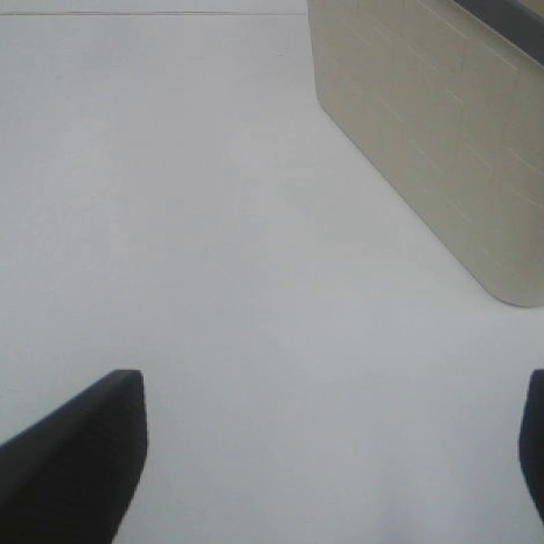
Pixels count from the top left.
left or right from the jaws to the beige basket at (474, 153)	right
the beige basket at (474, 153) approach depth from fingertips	10 inches
